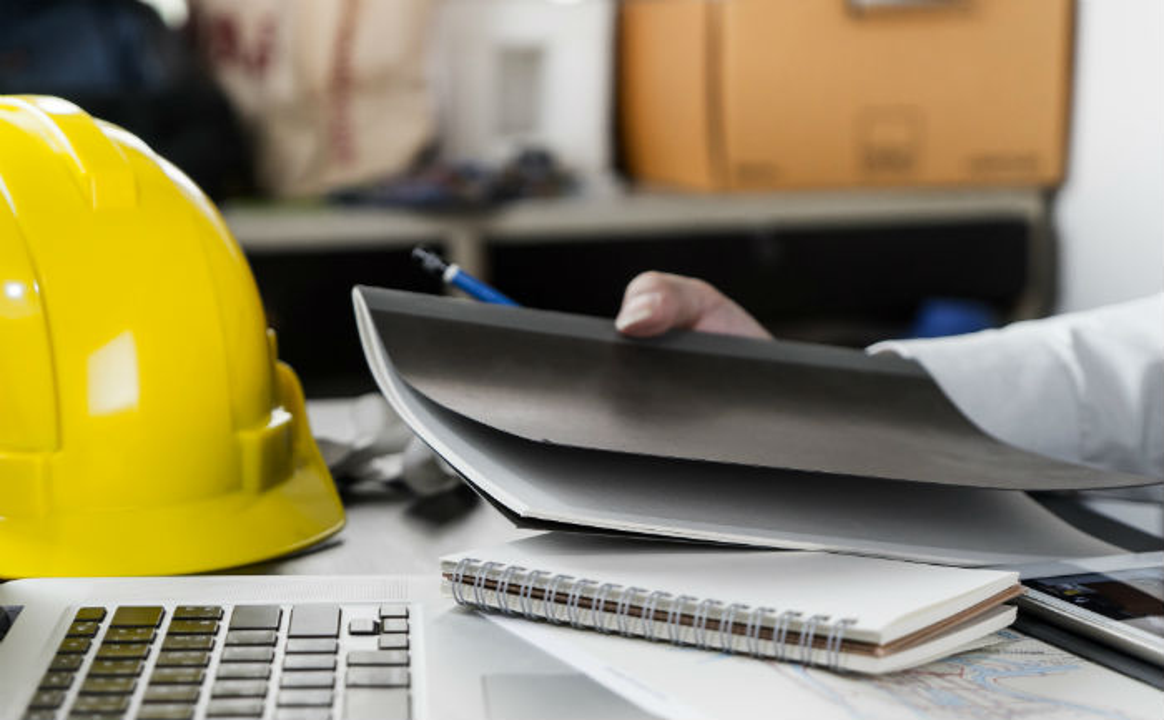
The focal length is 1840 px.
Query: Let me know the length of the spiral wire binding at (x=647, y=611). Roughly is fine.
Result: approx. 13 cm
Query: Need the farther of the blue pen and the spiral wire binding at (x=647, y=611) from the camera.
Result: the blue pen
Query: what length is the spiral notebook
Roughly is fine.
Result: approx. 18 cm
Query: Depth to the spiral notebook, please. Roughly is fine.
Result: approx. 59 cm
